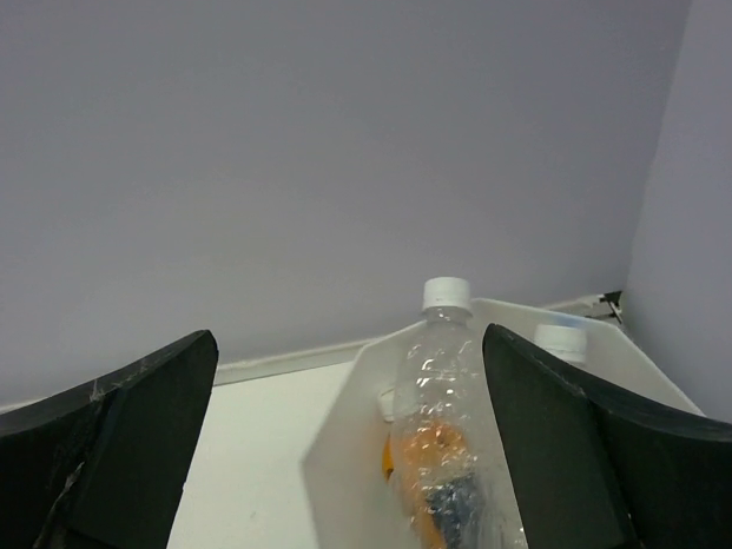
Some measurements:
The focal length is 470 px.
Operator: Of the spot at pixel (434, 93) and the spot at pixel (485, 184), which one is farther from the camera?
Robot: The spot at pixel (485, 184).
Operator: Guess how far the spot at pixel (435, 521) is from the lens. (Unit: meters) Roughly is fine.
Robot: 0.28 m.
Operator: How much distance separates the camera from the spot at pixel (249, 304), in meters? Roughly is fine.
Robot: 0.63 m.
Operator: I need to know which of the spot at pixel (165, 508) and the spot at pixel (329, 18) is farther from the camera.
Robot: The spot at pixel (329, 18).
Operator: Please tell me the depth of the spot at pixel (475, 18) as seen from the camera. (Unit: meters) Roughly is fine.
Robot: 0.39 m.
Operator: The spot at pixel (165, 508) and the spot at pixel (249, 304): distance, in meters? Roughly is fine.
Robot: 0.53 m.
